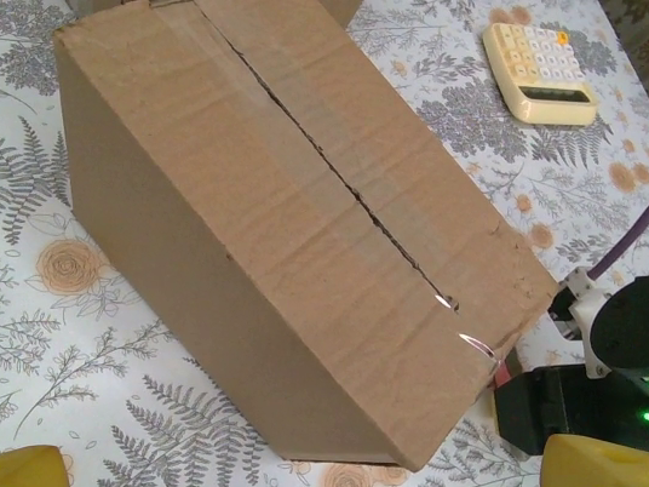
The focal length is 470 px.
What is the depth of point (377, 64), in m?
0.48
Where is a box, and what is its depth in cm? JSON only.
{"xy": [258, 182], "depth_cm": 20.1}
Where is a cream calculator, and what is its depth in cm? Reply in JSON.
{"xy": [541, 79], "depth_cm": 52.9}
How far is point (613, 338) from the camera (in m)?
0.24
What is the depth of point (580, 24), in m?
0.63
